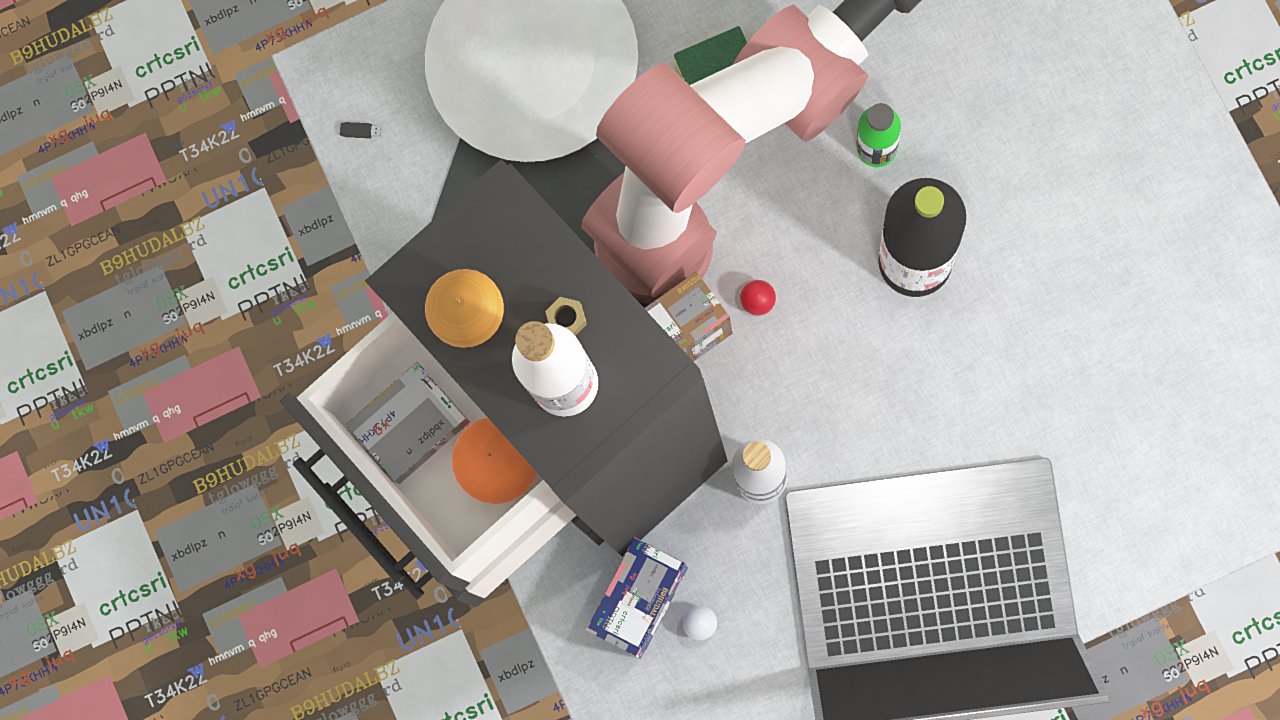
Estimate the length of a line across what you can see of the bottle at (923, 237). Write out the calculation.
Real size ≈ 8.3 cm
Endpoints: (883, 228), (958, 246)
Apparent size = sqrt((958 - 883)^2 + (246 - 228)^2) = 77 px
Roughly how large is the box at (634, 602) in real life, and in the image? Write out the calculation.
Real size ≈ 11.9 cm
Endpoints: (613, 644), (661, 551)
Apparent size = sqrt((661 - 613)^2 + (644 - 551)^2) = 105 px
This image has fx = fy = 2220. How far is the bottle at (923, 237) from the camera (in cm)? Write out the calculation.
Distance = focal length * real size / apparent size = 2220 * 8.3 / 77 = 239.3 cm
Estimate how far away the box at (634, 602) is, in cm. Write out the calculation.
Distance = focal length * real size / apparent size = 2220 * 11.9 / 105 = 251.6 cm
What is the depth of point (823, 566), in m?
2.589
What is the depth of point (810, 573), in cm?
258.9
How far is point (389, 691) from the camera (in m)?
3.261
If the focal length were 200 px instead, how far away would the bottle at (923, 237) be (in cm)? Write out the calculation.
Distance = focal length * real size / apparent size = 200 * 8.3 / 77 = 21.6 cm
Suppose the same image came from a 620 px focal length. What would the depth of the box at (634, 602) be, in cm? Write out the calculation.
Distance = focal length * real size / apparent size = 620 * 11.9 / 105 = 70.3 cm
